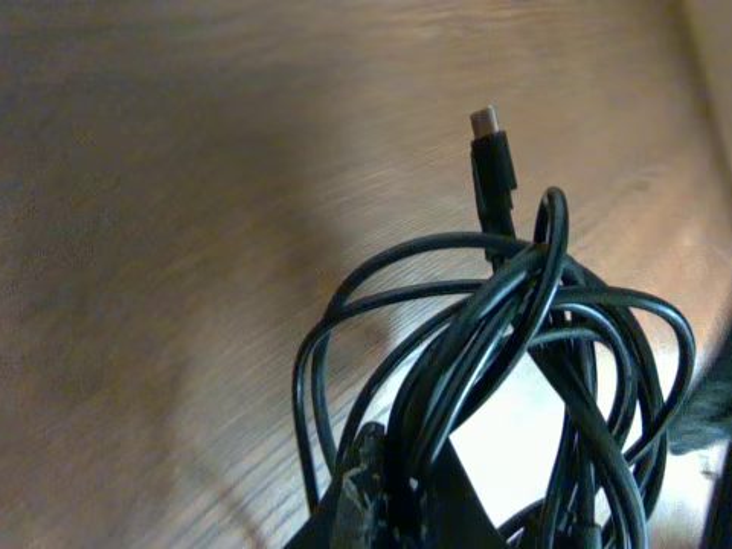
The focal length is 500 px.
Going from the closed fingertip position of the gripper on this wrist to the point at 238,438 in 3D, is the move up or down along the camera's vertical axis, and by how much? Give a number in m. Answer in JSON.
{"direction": "down", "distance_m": 0.022}

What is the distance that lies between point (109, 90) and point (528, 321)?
0.489 ft

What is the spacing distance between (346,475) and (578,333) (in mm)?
66

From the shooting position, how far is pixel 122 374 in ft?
0.504

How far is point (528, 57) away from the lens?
34.9 centimetres

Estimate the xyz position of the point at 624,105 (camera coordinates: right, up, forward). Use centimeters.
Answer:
(25.3, 16.5, 46.1)

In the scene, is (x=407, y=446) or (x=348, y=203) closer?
(x=407, y=446)

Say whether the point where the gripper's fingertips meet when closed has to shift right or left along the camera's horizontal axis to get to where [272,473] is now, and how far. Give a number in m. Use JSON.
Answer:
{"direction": "left", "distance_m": 0.041}

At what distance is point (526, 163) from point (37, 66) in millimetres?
265

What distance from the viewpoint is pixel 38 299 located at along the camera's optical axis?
144mm

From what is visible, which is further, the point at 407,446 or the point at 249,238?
the point at 249,238

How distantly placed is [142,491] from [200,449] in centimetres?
1.9

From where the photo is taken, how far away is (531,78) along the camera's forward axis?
34.7 centimetres

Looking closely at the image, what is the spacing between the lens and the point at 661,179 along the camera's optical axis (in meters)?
0.498

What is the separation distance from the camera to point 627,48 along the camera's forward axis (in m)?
0.496

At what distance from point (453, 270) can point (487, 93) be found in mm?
126

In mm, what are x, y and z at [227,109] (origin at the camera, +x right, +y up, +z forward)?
(-51, 62, 191)

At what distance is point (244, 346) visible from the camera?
0.586 ft

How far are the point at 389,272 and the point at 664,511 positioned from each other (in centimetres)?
33.2

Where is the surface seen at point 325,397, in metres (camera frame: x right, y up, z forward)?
(-0.014, -0.045, 0.183)

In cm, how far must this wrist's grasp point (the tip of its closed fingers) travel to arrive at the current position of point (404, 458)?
1.4

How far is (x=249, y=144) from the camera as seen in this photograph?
19.4cm

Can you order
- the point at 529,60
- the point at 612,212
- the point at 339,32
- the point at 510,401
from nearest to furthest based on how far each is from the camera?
the point at 339,32, the point at 510,401, the point at 529,60, the point at 612,212

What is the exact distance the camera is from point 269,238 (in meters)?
0.192

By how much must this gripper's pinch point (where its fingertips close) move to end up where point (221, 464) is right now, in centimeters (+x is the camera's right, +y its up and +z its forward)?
(-5.5, -2.8, 7.2)

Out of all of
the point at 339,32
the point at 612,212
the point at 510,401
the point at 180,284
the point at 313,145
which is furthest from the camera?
the point at 612,212

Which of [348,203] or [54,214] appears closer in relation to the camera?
[54,214]
